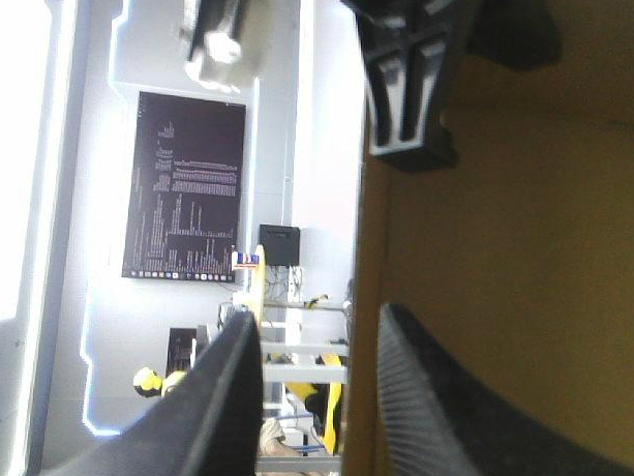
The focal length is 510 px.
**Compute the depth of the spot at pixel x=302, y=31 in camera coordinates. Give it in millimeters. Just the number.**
6151

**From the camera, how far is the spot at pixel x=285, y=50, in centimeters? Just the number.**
615

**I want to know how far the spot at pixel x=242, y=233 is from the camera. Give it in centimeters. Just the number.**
571

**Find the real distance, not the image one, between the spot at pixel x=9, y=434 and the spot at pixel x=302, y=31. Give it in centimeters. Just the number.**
515

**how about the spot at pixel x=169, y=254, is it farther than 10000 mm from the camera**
no

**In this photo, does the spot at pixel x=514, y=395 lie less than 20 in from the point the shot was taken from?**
yes

